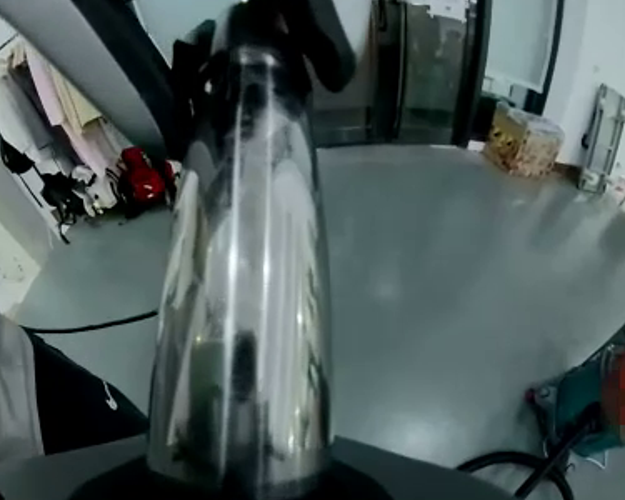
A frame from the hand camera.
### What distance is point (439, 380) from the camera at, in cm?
about 86.2 cm

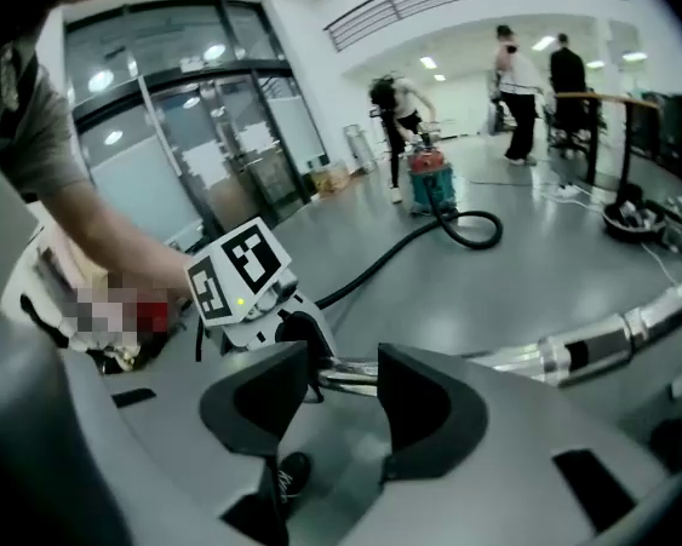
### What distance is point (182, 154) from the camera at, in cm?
about 154.0 cm

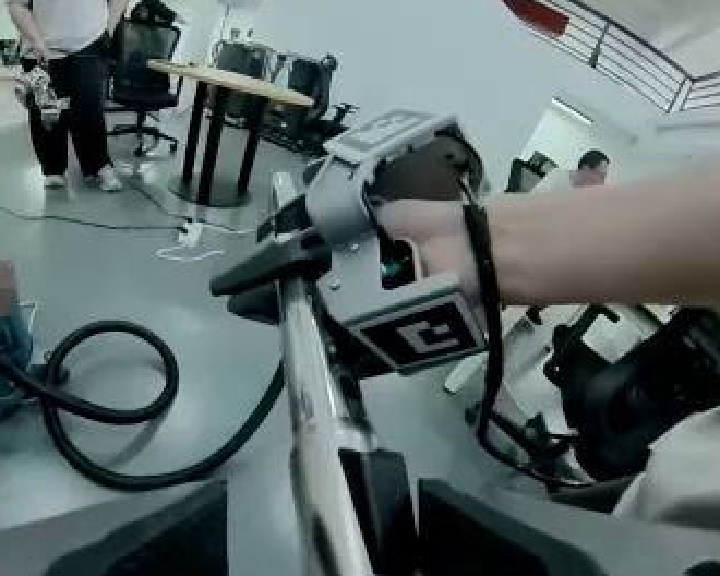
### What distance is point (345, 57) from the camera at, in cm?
about 381.9 cm

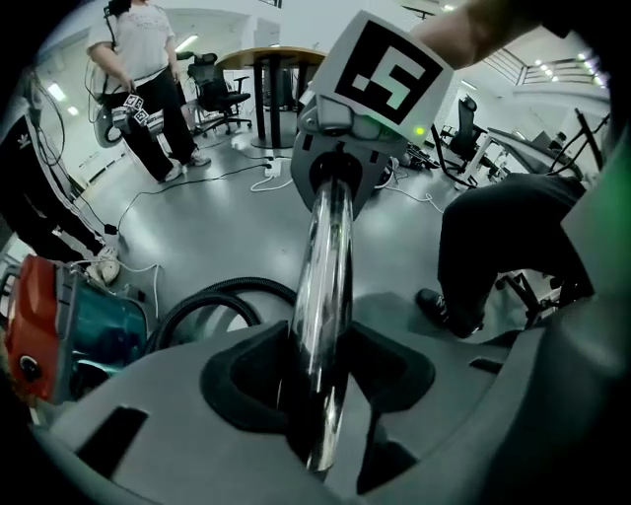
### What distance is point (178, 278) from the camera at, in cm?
about 44.1 cm

